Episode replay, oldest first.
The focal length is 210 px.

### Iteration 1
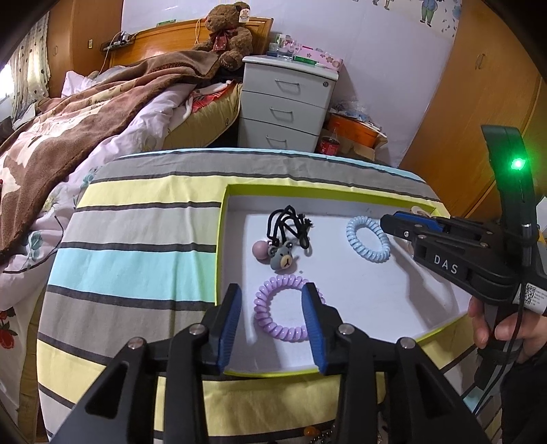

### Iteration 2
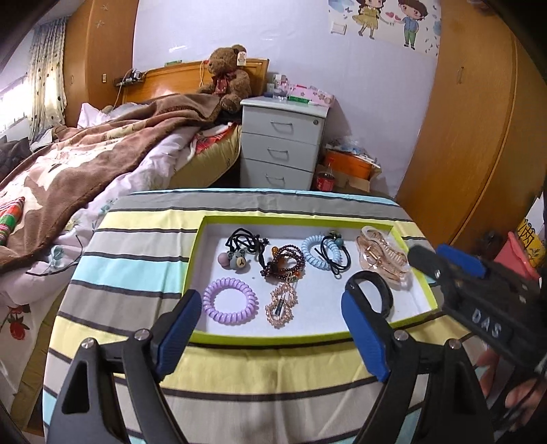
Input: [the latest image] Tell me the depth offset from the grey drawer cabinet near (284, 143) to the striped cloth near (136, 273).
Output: about -715 millimeters
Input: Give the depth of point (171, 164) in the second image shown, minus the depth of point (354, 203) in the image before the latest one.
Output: 397 millimeters
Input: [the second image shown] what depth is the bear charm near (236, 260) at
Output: about 227 millimeters
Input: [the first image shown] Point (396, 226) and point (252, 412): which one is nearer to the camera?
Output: point (252, 412)
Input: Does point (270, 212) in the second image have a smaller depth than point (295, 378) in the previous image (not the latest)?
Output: no
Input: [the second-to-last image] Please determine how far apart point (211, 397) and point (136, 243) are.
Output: about 144 millimeters
